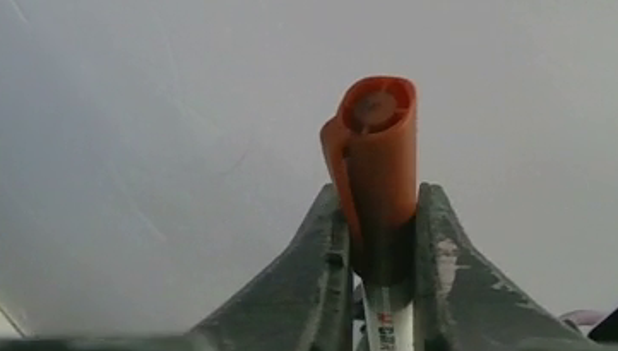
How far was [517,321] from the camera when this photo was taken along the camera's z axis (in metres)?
0.080

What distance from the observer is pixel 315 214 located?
0.124 meters

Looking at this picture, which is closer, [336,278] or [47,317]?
[336,278]

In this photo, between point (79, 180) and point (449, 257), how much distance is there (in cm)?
72.3

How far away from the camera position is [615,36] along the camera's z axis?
68.1 centimetres

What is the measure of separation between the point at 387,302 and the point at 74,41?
26.34 inches

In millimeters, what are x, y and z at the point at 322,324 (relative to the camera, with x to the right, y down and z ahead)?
(2, 16, 83)

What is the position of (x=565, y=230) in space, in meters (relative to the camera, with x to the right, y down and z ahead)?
(0.263, 0.056, 0.739)

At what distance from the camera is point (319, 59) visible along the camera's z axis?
0.721 meters

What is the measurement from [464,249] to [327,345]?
0.033 meters

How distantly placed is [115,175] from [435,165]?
0.323 meters

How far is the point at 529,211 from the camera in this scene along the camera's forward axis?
0.738 meters

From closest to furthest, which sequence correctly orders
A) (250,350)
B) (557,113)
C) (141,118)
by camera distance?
(250,350) → (557,113) → (141,118)

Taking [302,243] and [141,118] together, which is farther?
[141,118]

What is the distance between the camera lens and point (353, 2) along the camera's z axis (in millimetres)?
702

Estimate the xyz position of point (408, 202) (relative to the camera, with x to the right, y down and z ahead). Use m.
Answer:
(0.017, 0.004, 0.122)

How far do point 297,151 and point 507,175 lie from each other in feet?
0.698

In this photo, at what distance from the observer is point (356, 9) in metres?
0.704

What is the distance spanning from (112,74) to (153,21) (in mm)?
68

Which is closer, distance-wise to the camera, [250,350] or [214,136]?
[250,350]

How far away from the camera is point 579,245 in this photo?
742 mm

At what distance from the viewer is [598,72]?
692 mm

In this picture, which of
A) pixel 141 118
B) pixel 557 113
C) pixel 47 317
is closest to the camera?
pixel 557 113
